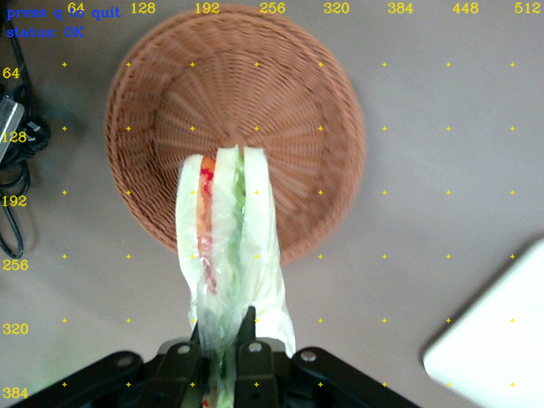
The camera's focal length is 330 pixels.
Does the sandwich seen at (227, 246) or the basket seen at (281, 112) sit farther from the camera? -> basket
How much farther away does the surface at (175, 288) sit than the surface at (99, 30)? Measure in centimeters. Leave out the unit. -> 11.3
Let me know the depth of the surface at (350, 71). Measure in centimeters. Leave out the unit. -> 37.3
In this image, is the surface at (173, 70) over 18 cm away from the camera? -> Yes
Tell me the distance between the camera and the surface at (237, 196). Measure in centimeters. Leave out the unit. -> 18.6
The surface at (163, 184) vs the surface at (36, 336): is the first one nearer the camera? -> Yes
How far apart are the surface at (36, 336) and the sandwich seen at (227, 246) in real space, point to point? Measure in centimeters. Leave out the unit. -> 59.9
